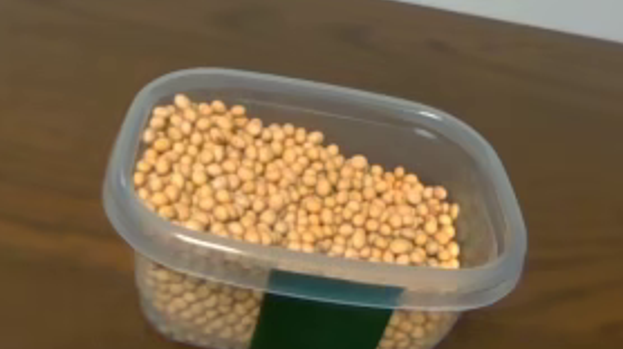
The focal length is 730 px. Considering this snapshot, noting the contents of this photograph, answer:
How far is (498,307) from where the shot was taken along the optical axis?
13.80 inches

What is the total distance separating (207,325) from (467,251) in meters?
0.110

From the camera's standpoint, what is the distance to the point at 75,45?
45.1 cm

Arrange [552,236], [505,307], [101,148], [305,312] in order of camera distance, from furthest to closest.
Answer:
[552,236] > [101,148] > [505,307] > [305,312]

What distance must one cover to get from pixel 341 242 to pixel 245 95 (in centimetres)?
8.1

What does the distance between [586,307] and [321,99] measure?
16.6 cm

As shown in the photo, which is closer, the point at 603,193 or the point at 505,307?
the point at 505,307

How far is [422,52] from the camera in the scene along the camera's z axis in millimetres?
547

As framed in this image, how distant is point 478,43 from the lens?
0.585 m

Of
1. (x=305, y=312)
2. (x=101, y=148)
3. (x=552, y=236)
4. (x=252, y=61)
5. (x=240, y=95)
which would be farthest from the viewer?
(x=252, y=61)

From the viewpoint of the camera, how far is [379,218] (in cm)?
31.1

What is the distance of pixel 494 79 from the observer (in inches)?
21.18

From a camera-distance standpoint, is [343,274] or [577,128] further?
[577,128]

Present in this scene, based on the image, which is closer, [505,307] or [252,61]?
[505,307]

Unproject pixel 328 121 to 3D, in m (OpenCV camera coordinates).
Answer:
(0.008, -0.024, 0.332)

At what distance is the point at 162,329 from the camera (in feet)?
0.952

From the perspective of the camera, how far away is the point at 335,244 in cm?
28.6

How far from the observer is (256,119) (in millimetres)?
320

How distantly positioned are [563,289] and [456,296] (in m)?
0.143

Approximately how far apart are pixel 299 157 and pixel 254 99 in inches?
1.33

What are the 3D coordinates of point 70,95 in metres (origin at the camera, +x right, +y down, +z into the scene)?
(-0.137, -0.045, 0.409)

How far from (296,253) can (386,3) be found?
1.337 ft

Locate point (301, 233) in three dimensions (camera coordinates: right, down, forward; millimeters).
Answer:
(-4, 22, 281)
